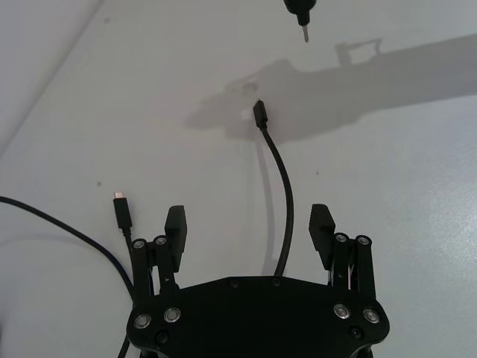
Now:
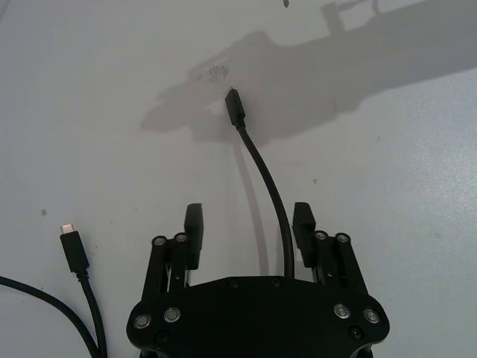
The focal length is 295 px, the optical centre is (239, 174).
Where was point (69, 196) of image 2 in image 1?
[121, 172]
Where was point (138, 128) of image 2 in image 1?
[181, 126]
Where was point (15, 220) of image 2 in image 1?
[77, 187]
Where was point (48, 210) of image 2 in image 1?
[103, 182]
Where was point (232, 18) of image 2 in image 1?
[265, 48]
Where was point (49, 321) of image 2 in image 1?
[97, 262]
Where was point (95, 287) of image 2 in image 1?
hidden
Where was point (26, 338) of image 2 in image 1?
[79, 273]
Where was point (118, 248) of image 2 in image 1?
[156, 213]
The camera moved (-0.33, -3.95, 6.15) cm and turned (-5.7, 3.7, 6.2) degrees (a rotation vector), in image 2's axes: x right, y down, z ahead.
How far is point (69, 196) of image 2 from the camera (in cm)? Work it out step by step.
Same point in image 1: (121, 172)
Lens distortion: small
Without the rotation = (121, 172) rotated by (5.7, -3.7, -6.2) degrees = (97, 156)
Disparity in y = 156 - 196 = -40 px
Pixels from centre = 156 - 174 = -18 px
Depth = (focal length * move down - pixels from centre * move ahead) / disparity = (295 * (-3.95) - (-18) * 6.15) / (-40) = (-1165.25 - (-110.7)) / (-40) = -1054.55 / (-40) = 26.4 cm
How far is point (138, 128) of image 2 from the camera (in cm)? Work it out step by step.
Same point in image 1: (181, 126)
Lens distortion: small
Without the rotation = (181, 126) rotated by (5.7, -3.7, -6.2) degrees = (153, 102)
Disparity in y = 102 - 128 = -26 px
Pixels from centre = 102 - 174 = -72 px
Depth = (focal length * move down - pixels from centre * move ahead) / disparity = (295 * (-3.95) - (-72) * 6.15) / (-26) = (-1165.25 - (-442.8)) / (-26) = -722.45 / (-26) = 27.8 cm
